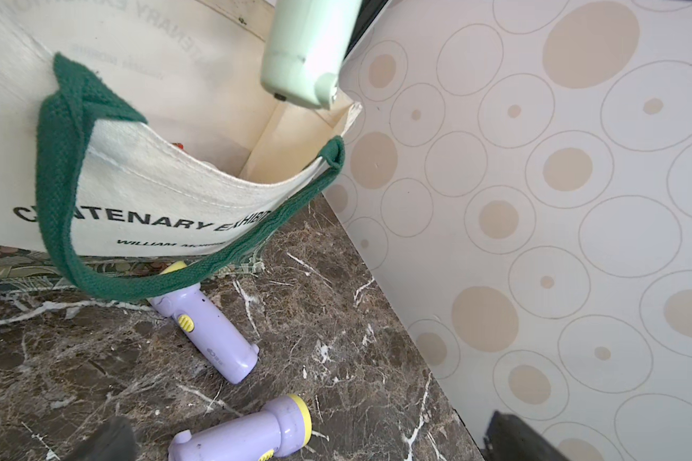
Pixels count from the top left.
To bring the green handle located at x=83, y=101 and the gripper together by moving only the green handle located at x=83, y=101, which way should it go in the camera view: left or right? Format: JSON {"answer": "right"}
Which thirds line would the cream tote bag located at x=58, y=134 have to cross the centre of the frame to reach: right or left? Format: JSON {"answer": "right"}
